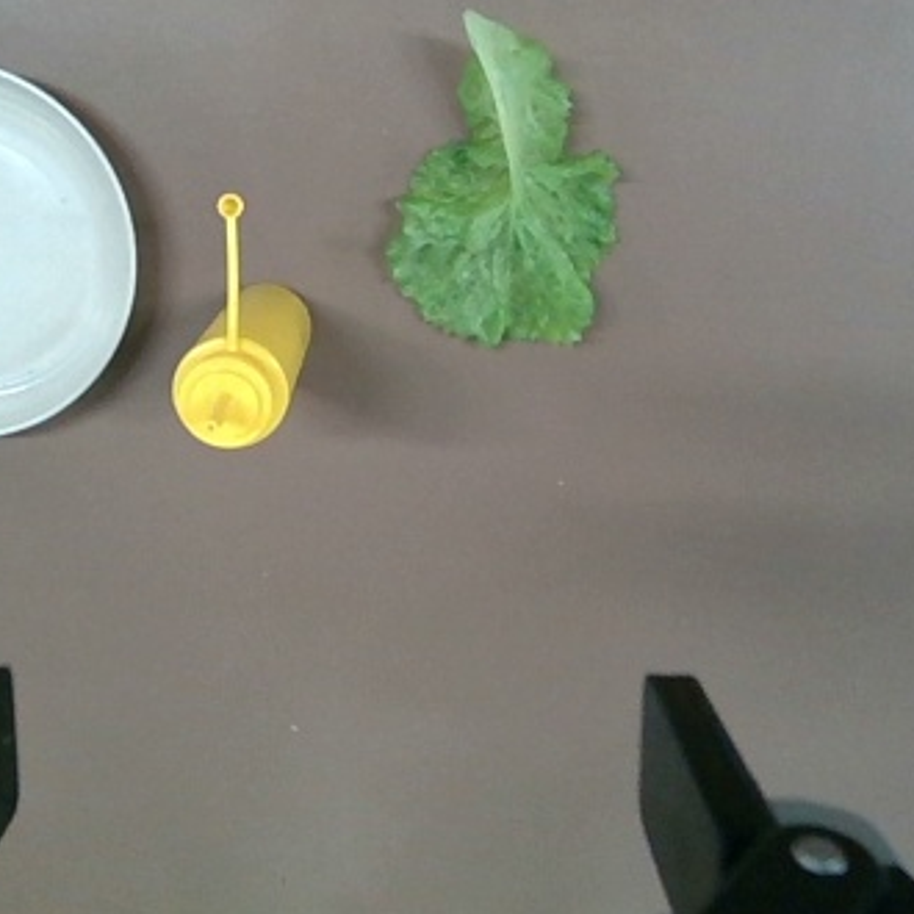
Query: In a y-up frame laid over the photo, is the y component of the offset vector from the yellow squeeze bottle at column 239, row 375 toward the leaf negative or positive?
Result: positive
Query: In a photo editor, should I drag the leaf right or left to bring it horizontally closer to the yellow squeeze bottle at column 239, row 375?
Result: left
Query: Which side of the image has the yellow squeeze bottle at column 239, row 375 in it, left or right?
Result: left
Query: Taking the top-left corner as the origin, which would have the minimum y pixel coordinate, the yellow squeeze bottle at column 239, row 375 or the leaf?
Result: the leaf
